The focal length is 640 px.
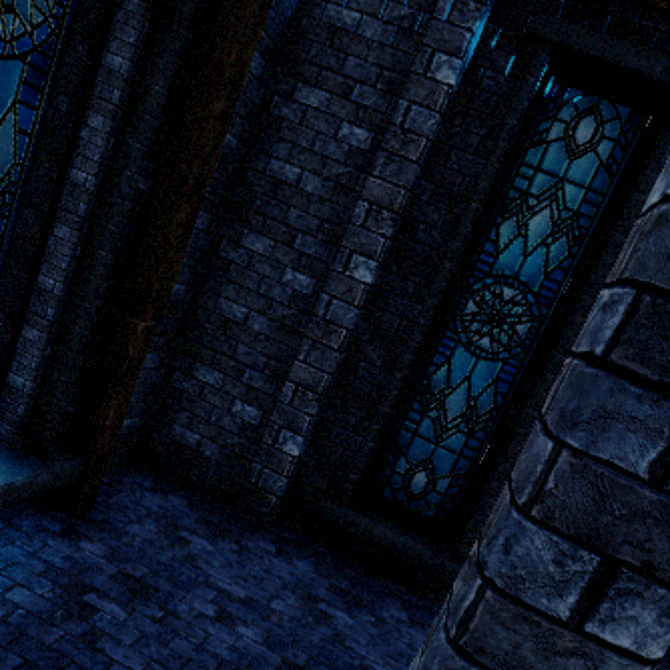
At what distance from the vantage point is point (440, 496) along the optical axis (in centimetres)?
684

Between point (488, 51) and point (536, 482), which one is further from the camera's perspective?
point (488, 51)

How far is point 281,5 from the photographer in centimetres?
638

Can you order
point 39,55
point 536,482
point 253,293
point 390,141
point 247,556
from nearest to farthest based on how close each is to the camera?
point 536,482
point 39,55
point 247,556
point 390,141
point 253,293

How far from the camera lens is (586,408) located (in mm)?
1524

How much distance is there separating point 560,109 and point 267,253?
3176 millimetres

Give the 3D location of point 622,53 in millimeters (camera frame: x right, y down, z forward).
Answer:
(2541, -2434, 6036)

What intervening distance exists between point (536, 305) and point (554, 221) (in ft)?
2.73

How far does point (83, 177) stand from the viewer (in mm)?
4681

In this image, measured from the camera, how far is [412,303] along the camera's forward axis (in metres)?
6.66

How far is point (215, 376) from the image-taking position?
696 cm

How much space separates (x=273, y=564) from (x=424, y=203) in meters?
3.88

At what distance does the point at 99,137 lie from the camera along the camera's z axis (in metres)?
4.65

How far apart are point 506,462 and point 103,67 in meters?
4.81

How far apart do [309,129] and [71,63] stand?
8.36ft

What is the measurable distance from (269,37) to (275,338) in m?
2.81

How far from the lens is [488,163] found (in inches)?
250

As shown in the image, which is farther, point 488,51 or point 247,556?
point 488,51

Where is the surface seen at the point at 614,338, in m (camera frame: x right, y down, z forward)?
(0.66, 0.01, 1.52)

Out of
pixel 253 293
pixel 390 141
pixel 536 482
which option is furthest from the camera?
pixel 253 293

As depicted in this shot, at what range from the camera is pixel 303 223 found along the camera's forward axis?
6.70 m

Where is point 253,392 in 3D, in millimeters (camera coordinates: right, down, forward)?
(-869, 642, 6862)

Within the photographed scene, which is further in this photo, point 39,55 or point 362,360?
point 362,360
